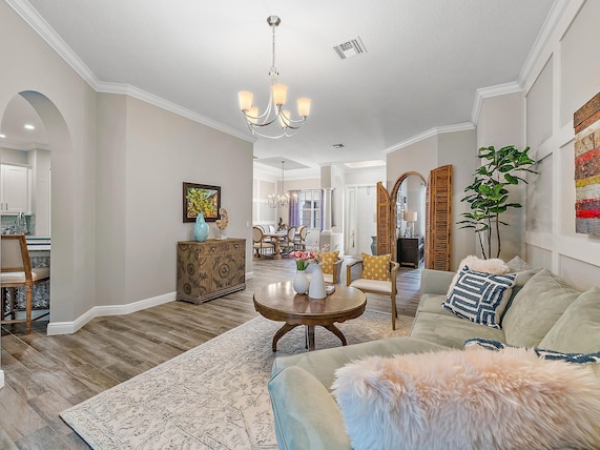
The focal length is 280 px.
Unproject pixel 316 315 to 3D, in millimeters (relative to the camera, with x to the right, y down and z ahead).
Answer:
(122, 681, 2131)

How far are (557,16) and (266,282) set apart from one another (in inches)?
192

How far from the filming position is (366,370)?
2.01ft

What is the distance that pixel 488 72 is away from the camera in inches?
125

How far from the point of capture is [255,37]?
2.52m

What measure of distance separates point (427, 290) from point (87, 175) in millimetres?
3933

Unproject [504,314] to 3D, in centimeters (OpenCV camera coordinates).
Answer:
(144, 63, 205)

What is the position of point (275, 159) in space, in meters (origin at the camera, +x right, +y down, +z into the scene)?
(-0.67, -1.77, 7.66)

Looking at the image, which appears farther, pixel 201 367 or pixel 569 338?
pixel 201 367

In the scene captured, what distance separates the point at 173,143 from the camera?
4.02 metres

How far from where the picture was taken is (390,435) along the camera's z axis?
1.86 ft

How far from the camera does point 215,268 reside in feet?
13.7

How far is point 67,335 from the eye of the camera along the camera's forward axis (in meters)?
2.83

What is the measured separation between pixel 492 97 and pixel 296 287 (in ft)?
11.1

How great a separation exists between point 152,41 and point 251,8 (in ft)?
3.43

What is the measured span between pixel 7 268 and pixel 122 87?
92.5 inches

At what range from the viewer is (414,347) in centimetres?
140

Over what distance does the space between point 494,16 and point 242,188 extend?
419 centimetres

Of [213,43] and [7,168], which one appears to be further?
[7,168]

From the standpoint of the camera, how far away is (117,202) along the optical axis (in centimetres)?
343

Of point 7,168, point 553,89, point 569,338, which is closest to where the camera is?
point 569,338

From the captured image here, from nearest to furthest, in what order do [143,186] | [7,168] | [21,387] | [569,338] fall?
[569,338] → [21,387] → [143,186] → [7,168]
